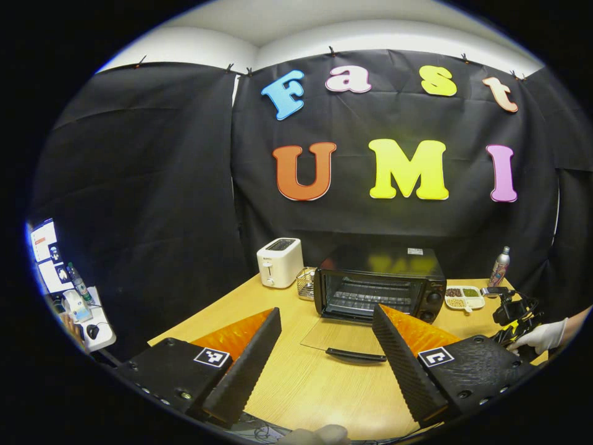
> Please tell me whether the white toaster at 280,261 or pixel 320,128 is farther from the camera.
pixel 320,128
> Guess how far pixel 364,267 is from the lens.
461 mm
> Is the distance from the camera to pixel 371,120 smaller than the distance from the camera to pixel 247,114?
yes
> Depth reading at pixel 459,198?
600 mm
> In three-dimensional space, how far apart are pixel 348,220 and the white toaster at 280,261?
354 mm
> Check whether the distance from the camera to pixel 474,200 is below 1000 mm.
yes
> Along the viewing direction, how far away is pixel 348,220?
822 mm
